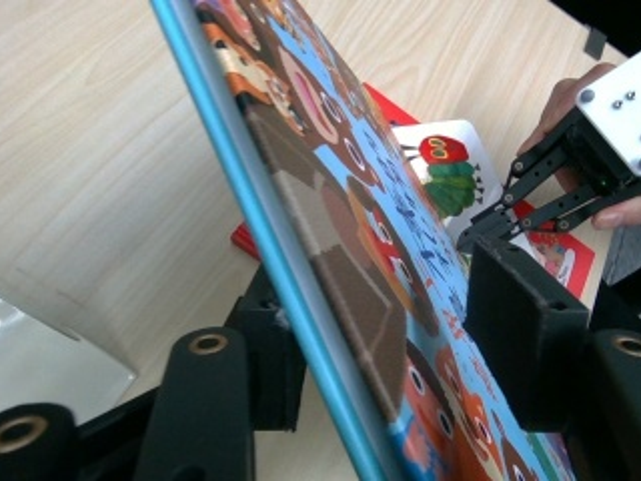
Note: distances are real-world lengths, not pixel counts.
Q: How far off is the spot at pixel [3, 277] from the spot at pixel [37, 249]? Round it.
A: 2 cm
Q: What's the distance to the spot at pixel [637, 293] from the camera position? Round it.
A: 58 cm
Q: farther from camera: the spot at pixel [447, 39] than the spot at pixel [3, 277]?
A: Yep
